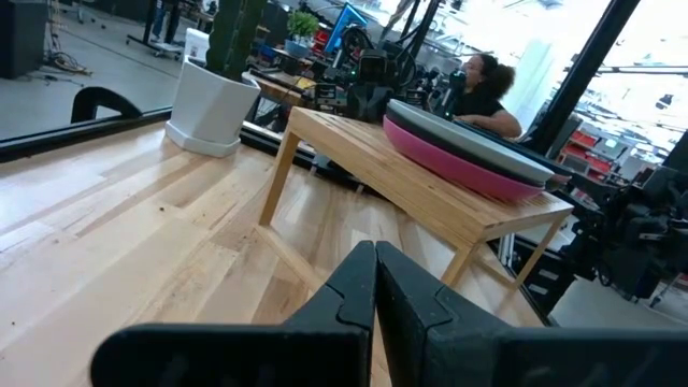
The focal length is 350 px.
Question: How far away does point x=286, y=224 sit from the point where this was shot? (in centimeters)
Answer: 51.4 cm

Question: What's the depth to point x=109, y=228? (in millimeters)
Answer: 359 mm

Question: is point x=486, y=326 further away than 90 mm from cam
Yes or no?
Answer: No

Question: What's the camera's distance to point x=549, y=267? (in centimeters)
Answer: 80.7 cm

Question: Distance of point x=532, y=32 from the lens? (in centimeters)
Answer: 428.9 cm

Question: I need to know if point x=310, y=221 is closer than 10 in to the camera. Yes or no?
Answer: No

